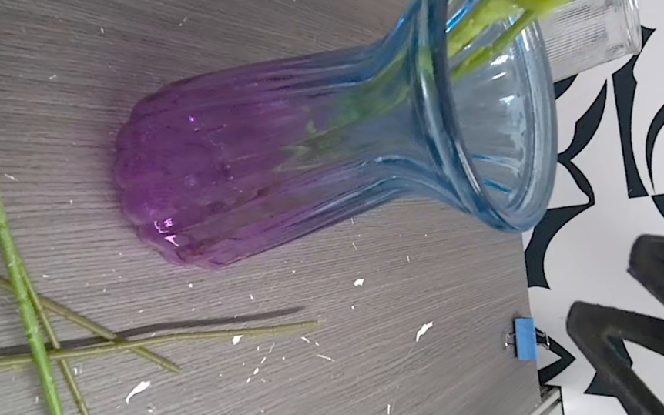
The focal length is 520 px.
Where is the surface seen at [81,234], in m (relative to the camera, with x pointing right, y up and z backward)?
(-0.137, -0.014, -0.286)

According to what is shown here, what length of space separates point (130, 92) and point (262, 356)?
18.7 centimetres

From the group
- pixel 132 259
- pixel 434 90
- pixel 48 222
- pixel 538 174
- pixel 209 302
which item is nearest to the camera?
pixel 434 90

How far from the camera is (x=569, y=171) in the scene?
764mm

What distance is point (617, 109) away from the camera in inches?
28.37

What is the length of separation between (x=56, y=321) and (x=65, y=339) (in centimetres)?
1.0

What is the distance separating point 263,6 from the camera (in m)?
0.414

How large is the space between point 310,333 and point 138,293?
148mm

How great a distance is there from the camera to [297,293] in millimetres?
401

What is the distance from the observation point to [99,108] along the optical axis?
30.4cm

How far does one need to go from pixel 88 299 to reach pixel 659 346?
27.7cm

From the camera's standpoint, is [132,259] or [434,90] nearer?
[434,90]

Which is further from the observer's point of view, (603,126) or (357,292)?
(603,126)

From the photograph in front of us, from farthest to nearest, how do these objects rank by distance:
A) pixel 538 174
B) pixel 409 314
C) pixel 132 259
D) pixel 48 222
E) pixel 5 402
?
pixel 409 314 > pixel 132 259 > pixel 48 222 > pixel 5 402 > pixel 538 174

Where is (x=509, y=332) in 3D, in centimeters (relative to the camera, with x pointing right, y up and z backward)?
(23.6, -15.5, -67.2)

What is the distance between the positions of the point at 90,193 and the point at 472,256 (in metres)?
0.456

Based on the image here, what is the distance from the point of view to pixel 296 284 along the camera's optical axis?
40.2cm

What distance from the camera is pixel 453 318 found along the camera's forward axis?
57.2 cm

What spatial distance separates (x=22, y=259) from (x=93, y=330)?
0.164ft

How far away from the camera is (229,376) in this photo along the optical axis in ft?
1.134

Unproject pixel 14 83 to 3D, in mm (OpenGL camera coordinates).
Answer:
(-164, 59, -272)

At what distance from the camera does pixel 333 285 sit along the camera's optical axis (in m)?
0.432
